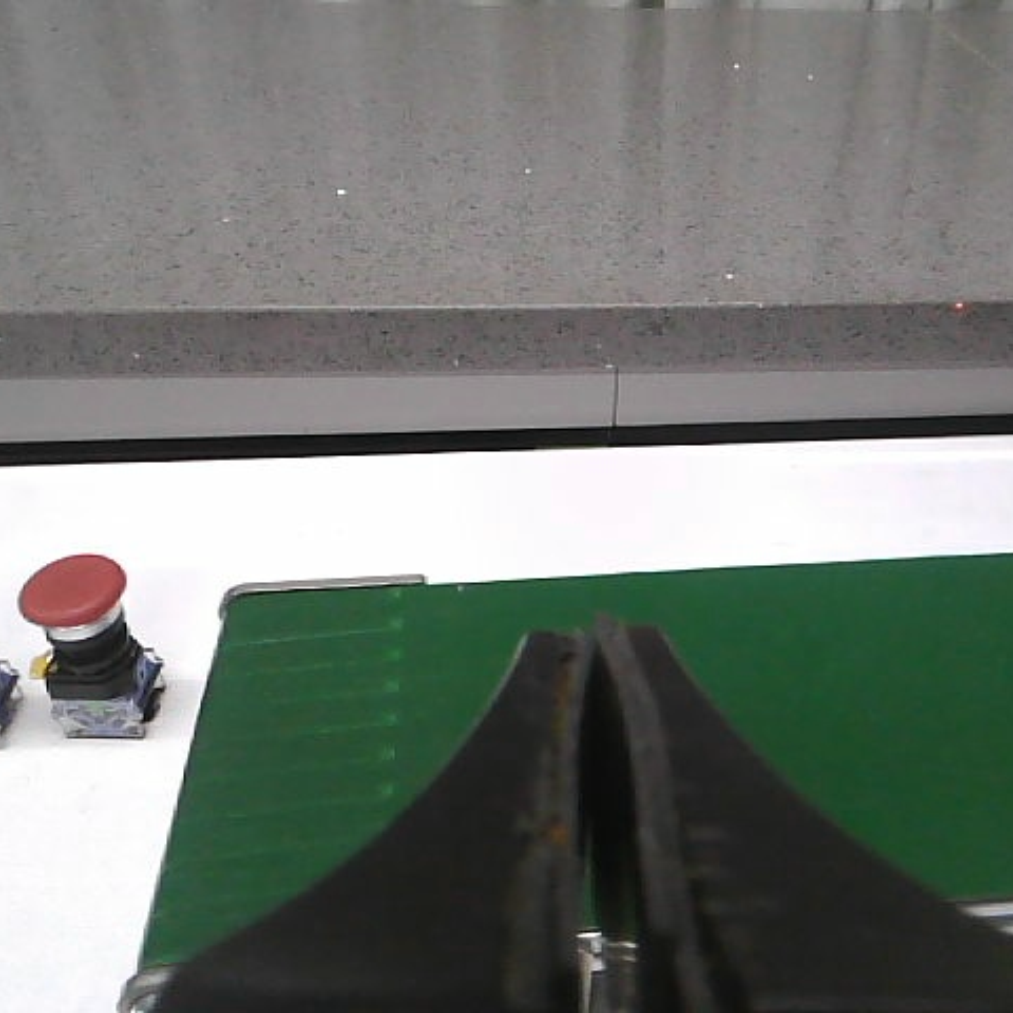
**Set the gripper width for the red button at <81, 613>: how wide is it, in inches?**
Approximately 1.5 in.

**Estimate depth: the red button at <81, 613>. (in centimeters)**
Approximately 39.2 cm.

